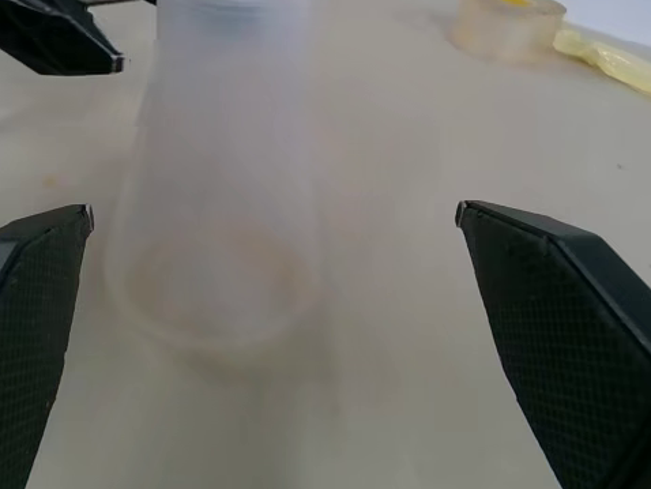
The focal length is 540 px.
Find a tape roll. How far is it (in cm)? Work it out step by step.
Pixel: (507, 25)
Edge pixels: (458, 11), (554, 39)
Span in pixels = √((554 - 458)² + (39 - 11)²) = 100 px
Real span ≈ 9.0 cm
Distance from the camera = focal length × real span / span in pixels = 540 × 9.0 / 100 = 48.6 cm
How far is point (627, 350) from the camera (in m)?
0.061
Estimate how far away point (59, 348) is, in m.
0.084
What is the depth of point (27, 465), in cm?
7.2
